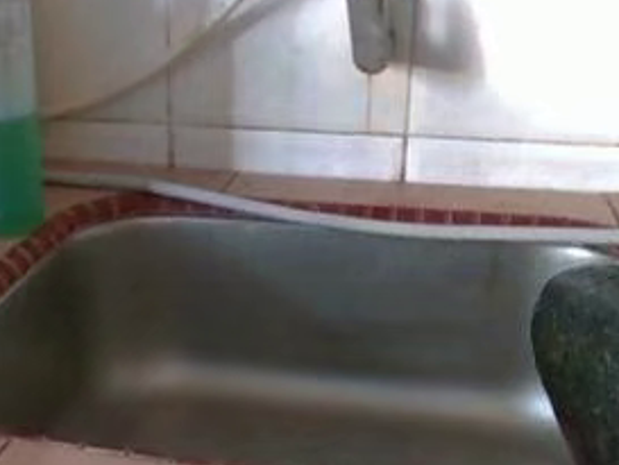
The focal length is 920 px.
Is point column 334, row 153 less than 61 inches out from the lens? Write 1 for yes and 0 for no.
1
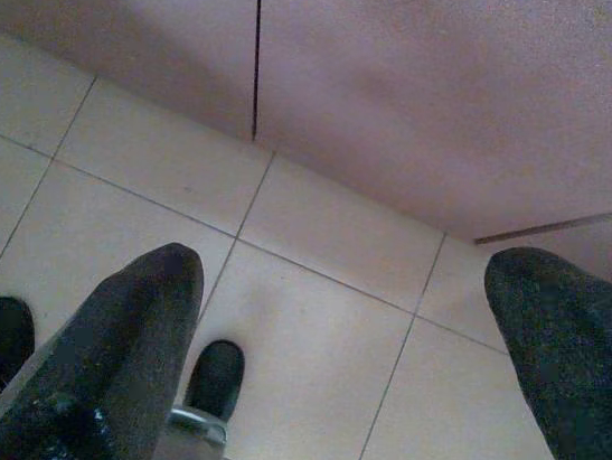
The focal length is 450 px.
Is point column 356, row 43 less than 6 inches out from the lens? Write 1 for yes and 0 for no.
0
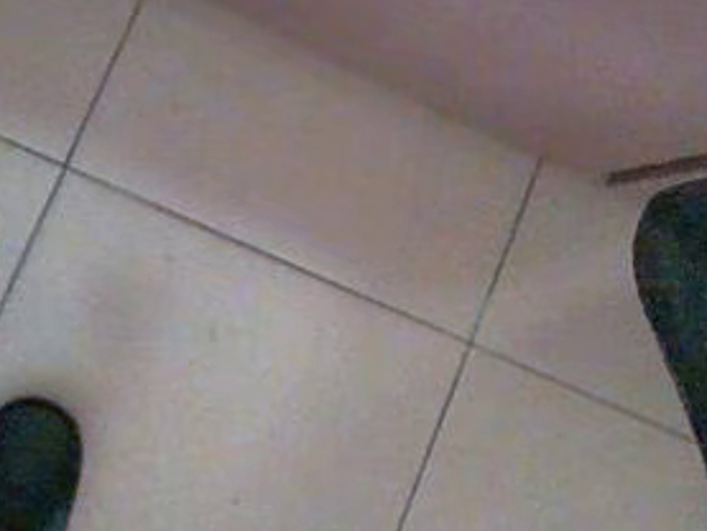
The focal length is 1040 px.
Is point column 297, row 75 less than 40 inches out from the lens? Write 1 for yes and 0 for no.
1
